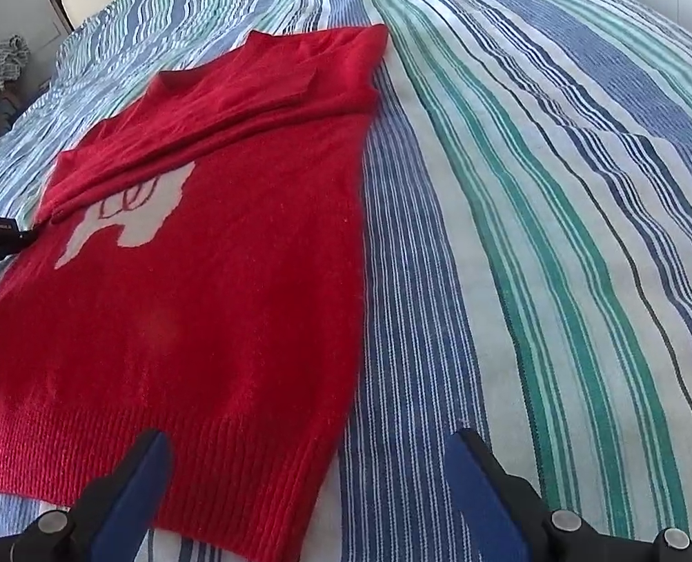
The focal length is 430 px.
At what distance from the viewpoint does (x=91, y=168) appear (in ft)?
1.21

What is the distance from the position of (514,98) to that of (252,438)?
255mm

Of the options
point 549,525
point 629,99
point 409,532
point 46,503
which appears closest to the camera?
point 549,525

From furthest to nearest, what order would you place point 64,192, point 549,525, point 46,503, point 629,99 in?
point 64,192, point 629,99, point 46,503, point 549,525

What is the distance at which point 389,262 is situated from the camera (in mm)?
185

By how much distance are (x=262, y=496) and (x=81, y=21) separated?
2152 mm

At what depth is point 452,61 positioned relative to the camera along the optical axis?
12.21 inches

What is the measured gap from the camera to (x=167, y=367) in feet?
0.54

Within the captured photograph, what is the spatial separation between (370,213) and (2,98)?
248.7 centimetres

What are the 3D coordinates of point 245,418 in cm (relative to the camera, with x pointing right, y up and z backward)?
(-3.5, -4.9, -14.2)

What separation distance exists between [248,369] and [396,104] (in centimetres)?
21.7

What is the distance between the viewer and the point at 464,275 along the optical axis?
17.1 cm

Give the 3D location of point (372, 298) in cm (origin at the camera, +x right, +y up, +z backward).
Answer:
(1.1, -0.7, -17.4)

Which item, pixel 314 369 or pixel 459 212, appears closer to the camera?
pixel 314 369

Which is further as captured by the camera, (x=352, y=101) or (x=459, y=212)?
(x=352, y=101)

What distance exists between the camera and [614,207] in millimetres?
170

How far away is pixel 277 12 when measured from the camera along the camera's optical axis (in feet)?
2.26

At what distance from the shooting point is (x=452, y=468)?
10.2cm

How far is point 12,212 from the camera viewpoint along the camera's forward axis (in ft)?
1.39

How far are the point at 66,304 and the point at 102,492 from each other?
19.4 centimetres

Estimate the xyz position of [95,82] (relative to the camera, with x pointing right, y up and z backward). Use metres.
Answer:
(-0.659, 0.564, -0.921)

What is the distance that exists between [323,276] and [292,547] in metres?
0.11

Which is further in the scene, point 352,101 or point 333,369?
point 352,101
